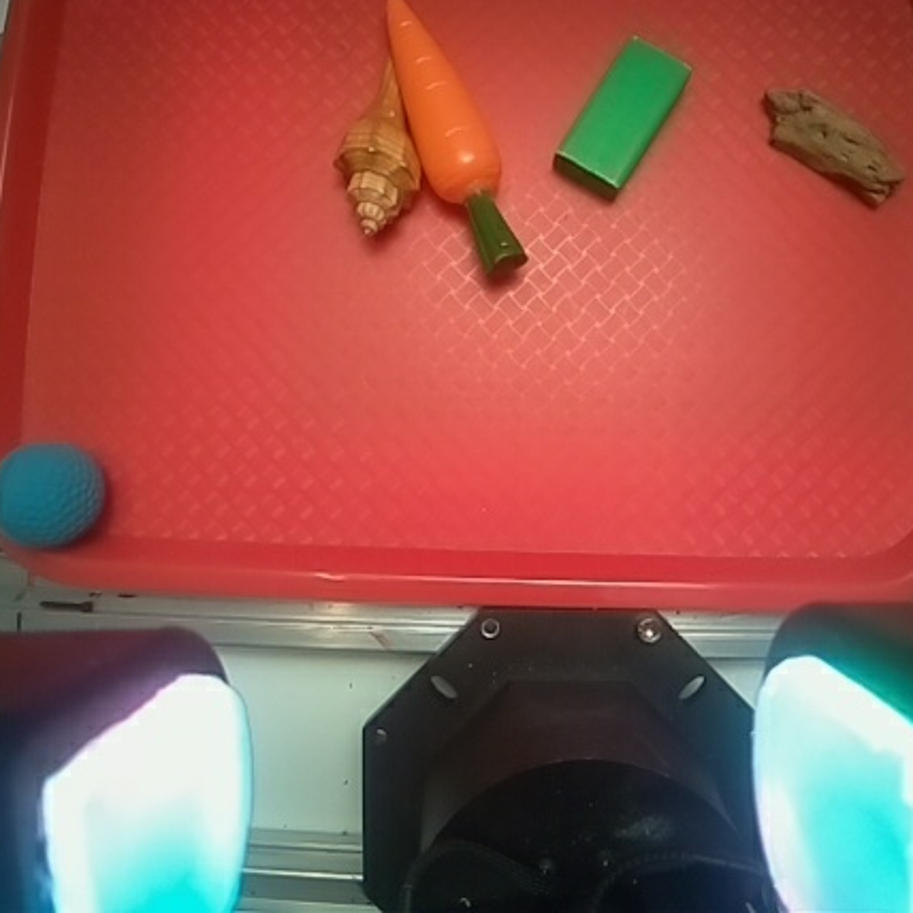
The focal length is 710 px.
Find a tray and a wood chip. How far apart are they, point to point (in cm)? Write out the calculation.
Tray: at (474, 468), depth ≈ 28.4 cm
Wood chip: at (835, 143), depth ≈ 28.6 cm
Offset in the image plane ≈ 20.2 cm
Depth offset = 28.6 - 28.4 = 0.2 cm
Straight-line distance = √(offset in the image plane² + depth offset²) = √(20.2² + 0.2²) = 20.2 cm
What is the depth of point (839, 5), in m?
0.304
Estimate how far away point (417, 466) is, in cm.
28.4
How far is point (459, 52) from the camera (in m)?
0.298
